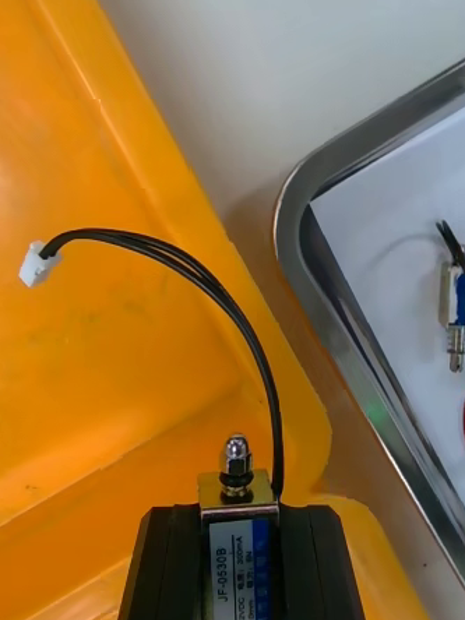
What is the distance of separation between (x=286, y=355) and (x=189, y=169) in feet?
0.230

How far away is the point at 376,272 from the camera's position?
0.843 feet

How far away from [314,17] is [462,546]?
0.836 ft

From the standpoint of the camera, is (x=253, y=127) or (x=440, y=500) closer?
(x=253, y=127)

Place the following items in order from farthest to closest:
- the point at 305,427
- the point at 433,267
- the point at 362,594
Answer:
the point at 433,267
the point at 362,594
the point at 305,427

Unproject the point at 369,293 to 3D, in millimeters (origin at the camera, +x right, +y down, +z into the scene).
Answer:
(65, -8, 259)

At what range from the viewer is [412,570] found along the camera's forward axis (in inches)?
12.10

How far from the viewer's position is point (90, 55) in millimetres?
156

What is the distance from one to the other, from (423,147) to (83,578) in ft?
0.735

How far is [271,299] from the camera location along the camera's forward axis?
25.5 centimetres

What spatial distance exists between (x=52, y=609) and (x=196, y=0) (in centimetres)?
23.7

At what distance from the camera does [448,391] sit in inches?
11.01

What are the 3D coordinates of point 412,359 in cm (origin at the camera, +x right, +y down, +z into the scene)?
(8.9, 2.4, 27.2)

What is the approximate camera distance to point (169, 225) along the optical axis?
0.565ft

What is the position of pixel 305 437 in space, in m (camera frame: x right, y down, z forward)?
(0.026, 0.045, 0.198)

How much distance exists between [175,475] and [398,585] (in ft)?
0.321

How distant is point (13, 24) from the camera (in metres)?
0.207

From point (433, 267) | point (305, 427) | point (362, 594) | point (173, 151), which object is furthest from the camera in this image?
point (433, 267)

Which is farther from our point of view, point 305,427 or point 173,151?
point 305,427

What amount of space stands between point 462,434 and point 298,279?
138 mm

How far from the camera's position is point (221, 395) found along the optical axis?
0.852 feet

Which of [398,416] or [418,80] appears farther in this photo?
[398,416]

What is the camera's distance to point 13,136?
0.714ft
